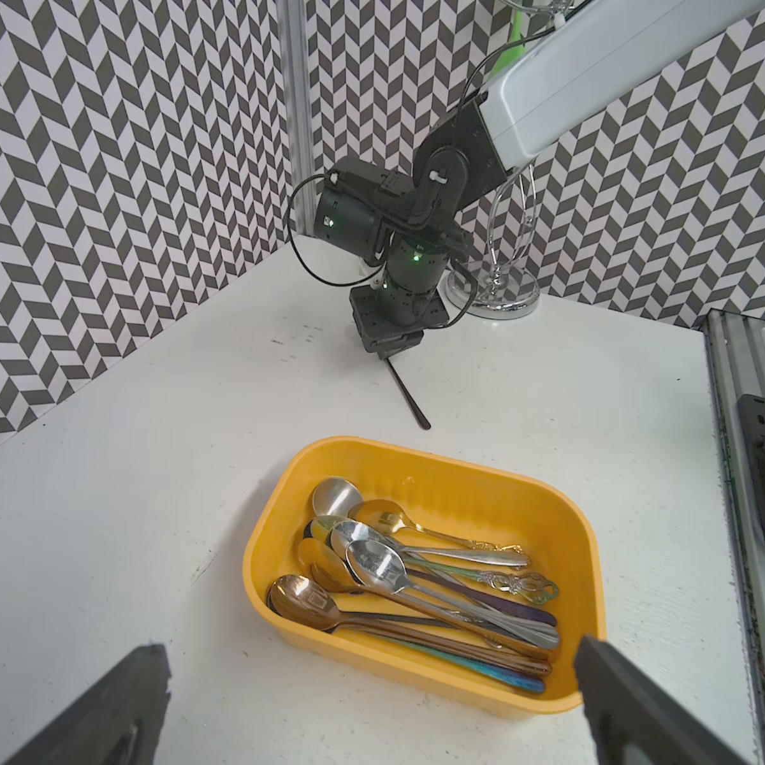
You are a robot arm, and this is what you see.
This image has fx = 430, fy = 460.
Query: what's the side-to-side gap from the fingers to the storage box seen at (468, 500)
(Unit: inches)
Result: 4.4 in to the right to line up with the storage box seen at (468, 500).
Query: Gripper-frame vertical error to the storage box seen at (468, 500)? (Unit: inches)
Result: The up/down offset of the storage box seen at (468, 500) from the tool axis, in the gripper's frame, is 6.0 in down.
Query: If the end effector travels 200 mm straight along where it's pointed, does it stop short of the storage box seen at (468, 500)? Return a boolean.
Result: true
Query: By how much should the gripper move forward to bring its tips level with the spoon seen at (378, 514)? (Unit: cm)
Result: Looks like 24.0 cm.
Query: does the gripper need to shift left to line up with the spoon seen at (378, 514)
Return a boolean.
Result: false
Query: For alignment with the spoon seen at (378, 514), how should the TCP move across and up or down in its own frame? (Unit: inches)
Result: In the end effector's frame, pointing the fingers straight at the spoon seen at (378, 514) calls for a shift of 1.4 in to the right and 6.7 in down.
